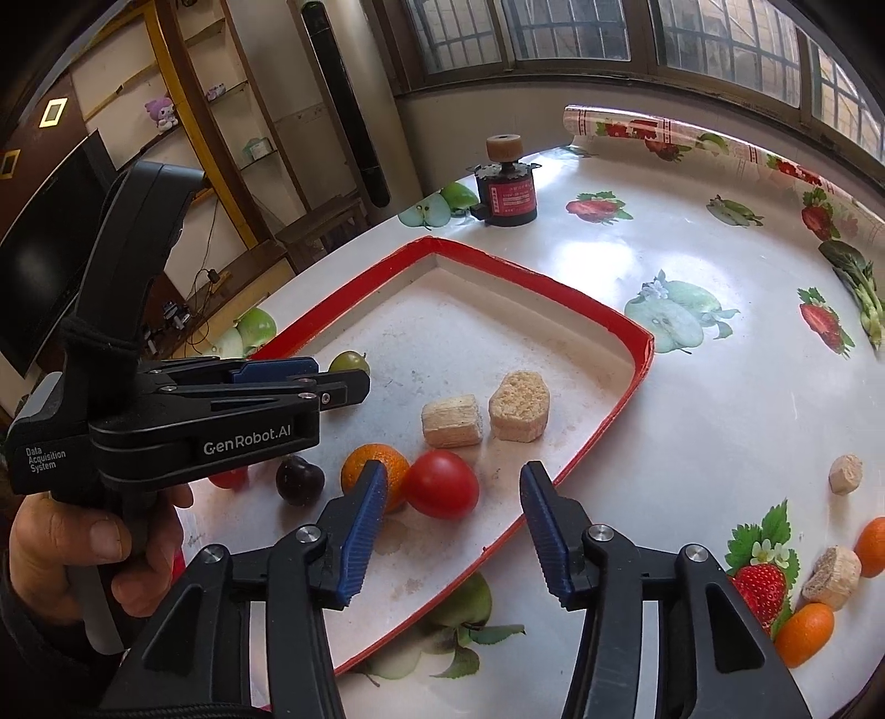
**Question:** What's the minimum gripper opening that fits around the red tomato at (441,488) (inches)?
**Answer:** 1.3 inches

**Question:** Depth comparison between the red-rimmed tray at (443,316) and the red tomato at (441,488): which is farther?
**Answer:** The red-rimmed tray

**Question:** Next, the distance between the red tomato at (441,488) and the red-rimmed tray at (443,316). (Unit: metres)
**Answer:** 0.138 metres

